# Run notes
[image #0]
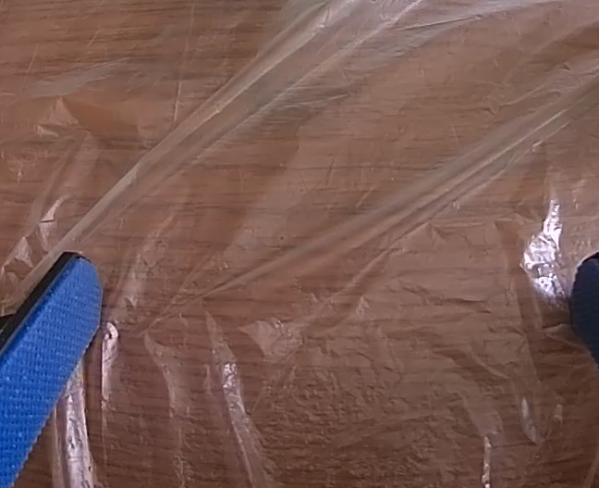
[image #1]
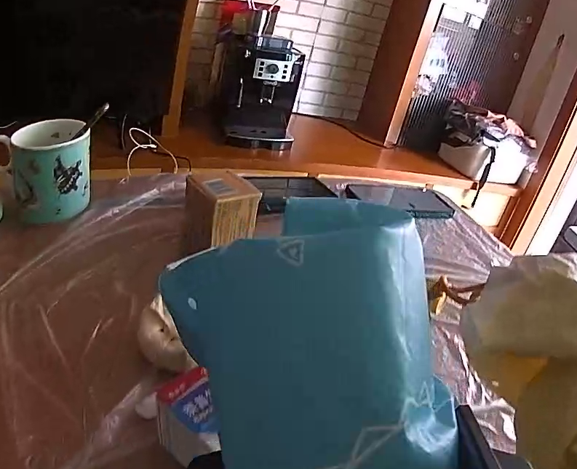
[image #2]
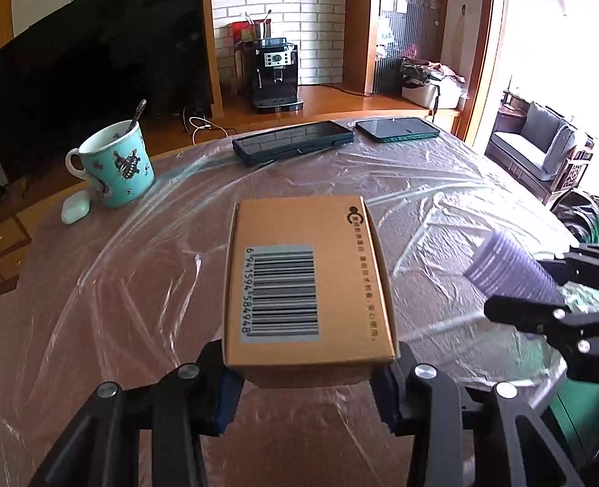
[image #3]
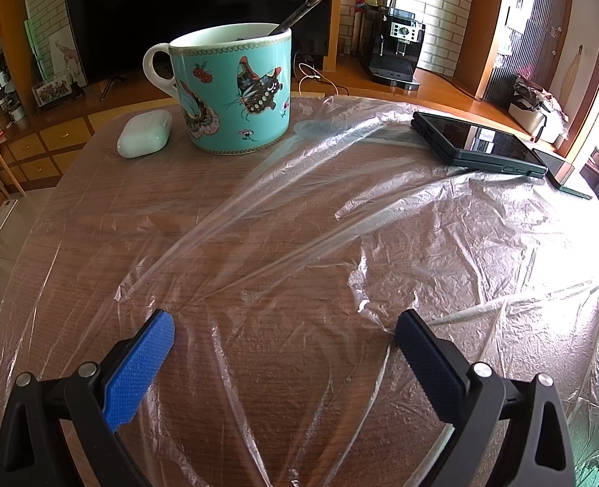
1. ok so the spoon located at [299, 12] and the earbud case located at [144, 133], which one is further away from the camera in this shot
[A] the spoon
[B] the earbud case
[B]
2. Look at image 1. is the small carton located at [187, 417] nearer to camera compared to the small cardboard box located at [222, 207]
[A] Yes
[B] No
[A]
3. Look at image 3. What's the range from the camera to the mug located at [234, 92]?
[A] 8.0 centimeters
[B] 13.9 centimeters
[B]
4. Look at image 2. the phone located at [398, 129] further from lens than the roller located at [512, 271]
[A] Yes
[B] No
[A]
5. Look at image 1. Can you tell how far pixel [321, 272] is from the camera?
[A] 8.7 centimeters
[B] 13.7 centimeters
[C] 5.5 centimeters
[A]
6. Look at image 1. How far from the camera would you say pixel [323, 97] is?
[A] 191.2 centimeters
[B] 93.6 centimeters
[A]
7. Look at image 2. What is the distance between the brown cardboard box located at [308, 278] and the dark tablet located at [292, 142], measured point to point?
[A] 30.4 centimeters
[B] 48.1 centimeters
[A]
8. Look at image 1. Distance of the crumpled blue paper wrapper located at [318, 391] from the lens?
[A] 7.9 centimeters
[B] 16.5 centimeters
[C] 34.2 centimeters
[A]
